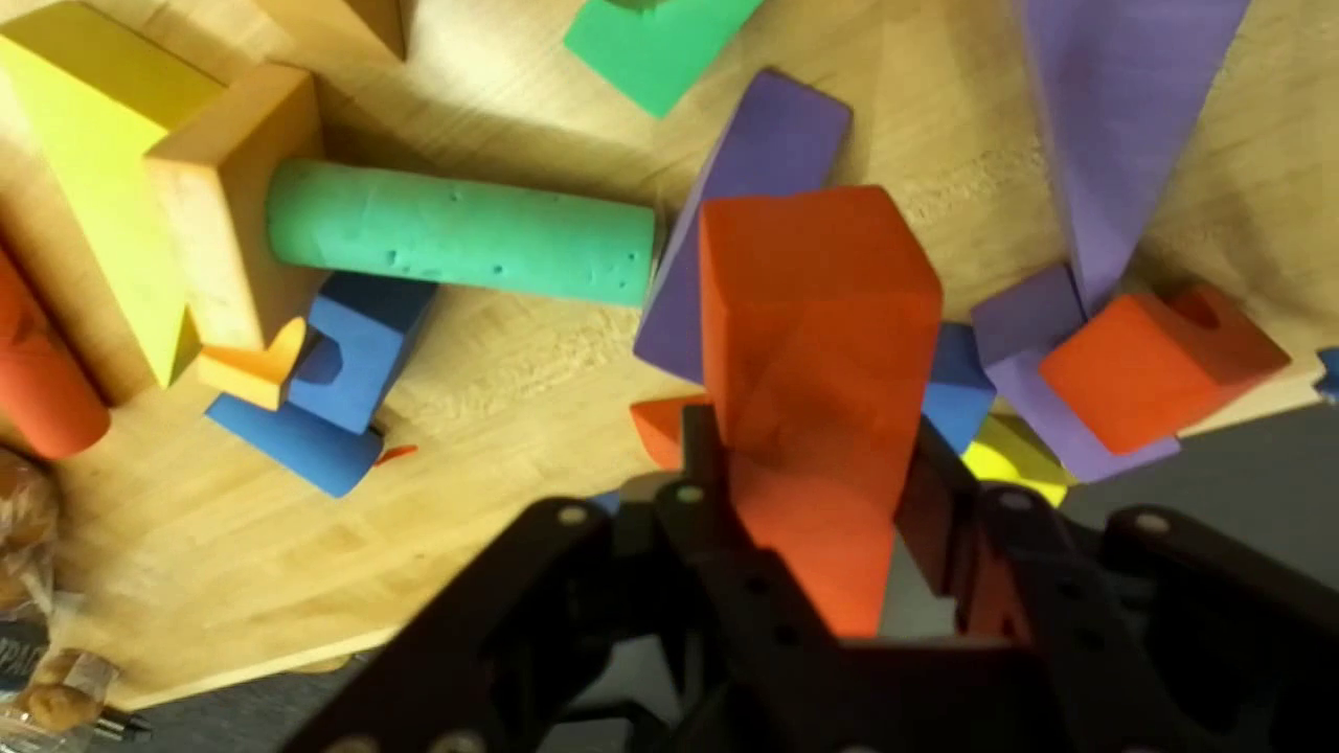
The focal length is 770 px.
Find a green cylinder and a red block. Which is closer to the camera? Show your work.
Green cylinder: at (364, 221), depth ~ 25.7 cm
Red block: at (820, 283), depth ~ 12.5 cm
Compare the depths: 12.5 < 25.7
Closer to the camera: red block
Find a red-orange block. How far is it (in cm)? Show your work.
Location: (1164, 359)
Opposite edges: (1120, 297), (1201, 420)
Size in the image = sqrt((1201 - 1120)**2 + (420 - 297)**2) = 147 px
Real size ~ 4.0 cm
Distance = focal length * real size / size in the image = 770 * 4.0 / 147 = 21.0 cm
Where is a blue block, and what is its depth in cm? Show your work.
Location: (369, 306)
Opposite edges: (309, 323), (404, 362)
Size in the image = sqrt((404 - 309)**2 + (362 - 323)**2) = 103 px
Real size ~ 4.0 cm
Distance = focal length * real size / size in the image = 770 * 4.0 / 103 = 29.9 cm
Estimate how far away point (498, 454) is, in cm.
40.4
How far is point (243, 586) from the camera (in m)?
0.550
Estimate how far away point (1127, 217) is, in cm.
22.1
